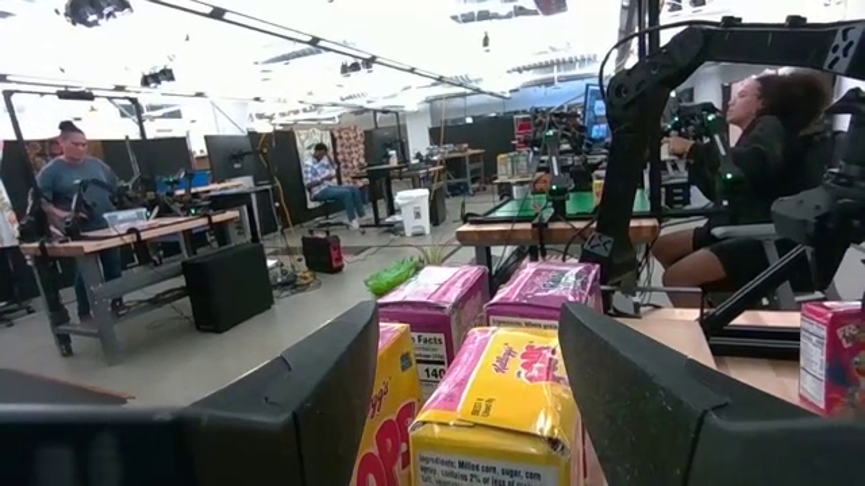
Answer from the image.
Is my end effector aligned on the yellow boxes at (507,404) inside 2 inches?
Yes.
